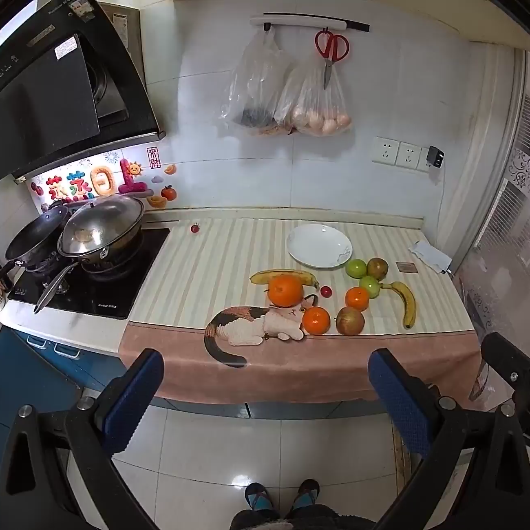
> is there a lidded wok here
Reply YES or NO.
YES.
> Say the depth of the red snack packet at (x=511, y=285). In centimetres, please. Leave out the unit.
Not found.
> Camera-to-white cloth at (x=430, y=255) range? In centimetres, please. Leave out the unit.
75.0
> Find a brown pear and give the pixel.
(x=377, y=268)
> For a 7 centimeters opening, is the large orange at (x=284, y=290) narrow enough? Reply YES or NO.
NO.
